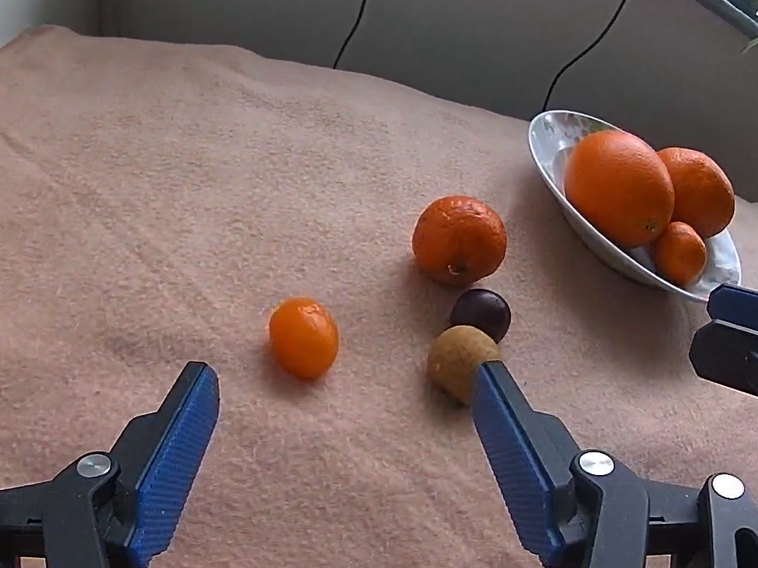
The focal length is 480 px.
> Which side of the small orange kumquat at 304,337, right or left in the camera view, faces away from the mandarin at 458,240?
left
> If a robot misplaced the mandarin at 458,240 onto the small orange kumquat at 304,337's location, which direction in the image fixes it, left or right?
right
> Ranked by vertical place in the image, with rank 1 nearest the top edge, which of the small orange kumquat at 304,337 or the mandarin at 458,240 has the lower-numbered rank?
the mandarin
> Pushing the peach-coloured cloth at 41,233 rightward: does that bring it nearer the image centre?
yes
